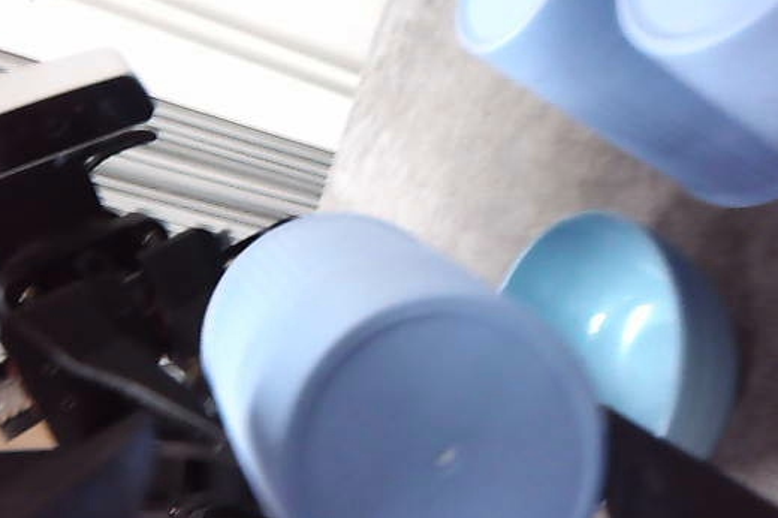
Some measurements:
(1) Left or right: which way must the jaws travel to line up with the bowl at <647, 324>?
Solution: right
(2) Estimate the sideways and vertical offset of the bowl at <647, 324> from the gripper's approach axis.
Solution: right by 120 mm / down by 58 mm
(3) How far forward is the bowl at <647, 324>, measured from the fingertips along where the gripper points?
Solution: 163 mm
